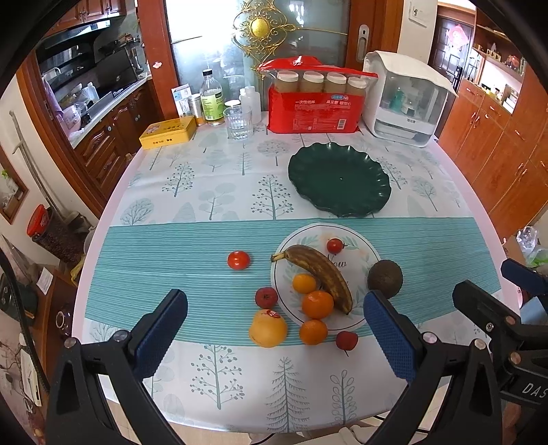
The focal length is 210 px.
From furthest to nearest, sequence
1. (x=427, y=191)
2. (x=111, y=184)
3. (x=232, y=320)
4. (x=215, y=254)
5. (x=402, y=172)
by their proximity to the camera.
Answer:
(x=111, y=184)
(x=402, y=172)
(x=427, y=191)
(x=215, y=254)
(x=232, y=320)

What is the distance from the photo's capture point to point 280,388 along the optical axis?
0.795 feet

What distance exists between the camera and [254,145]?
547mm

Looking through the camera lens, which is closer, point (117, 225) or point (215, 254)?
point (215, 254)

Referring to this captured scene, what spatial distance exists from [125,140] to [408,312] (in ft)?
6.542

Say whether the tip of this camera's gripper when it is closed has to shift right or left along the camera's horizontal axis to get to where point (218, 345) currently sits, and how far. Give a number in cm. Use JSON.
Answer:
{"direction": "left", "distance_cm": 8.2}

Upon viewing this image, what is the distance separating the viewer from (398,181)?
0.470 meters

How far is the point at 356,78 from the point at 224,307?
0.642 m

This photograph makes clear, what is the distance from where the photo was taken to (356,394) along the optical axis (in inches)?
8.95

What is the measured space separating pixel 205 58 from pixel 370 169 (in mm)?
648

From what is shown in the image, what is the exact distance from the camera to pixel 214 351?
27.3 cm

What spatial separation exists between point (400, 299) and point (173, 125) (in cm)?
76.1

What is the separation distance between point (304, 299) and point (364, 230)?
0.194 meters

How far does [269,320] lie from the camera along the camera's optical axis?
0.258 m

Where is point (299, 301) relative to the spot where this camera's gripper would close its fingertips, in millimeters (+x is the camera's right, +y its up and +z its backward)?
(42, -75, -187)

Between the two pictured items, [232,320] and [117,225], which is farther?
[117,225]

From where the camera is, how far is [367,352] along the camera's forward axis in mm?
265

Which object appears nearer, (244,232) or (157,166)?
(244,232)

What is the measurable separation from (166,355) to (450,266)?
578 mm

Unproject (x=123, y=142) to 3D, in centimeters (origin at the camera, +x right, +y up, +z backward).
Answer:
(-122.2, 73.0, -129.1)

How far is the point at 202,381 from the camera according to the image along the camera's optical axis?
0.802 ft

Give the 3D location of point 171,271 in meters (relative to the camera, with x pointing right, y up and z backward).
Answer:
(-0.184, -0.072, -0.346)

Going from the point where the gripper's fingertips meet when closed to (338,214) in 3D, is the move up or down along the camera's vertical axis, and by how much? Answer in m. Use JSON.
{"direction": "up", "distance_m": 0.068}

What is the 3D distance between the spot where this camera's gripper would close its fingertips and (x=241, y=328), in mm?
204

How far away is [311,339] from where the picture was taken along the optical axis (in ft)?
0.848

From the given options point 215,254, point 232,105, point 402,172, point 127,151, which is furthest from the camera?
point 127,151

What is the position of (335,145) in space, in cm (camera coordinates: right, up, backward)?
(16.5, 23.0, -50.7)
